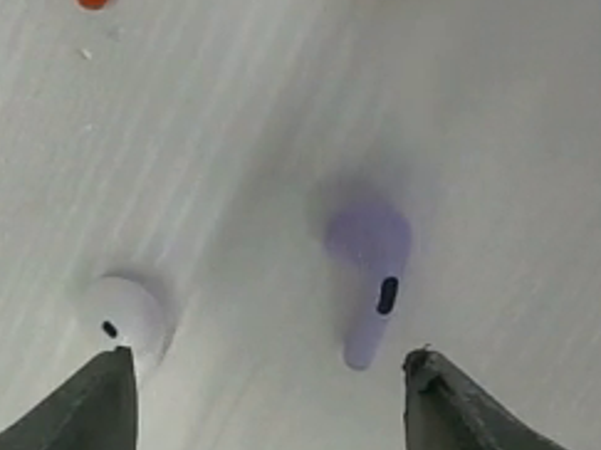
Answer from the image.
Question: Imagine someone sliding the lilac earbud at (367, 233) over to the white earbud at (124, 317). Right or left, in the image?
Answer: Left

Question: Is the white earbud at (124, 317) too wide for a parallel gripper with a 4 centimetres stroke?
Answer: No

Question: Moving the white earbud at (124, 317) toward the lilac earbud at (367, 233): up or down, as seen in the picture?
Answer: Up

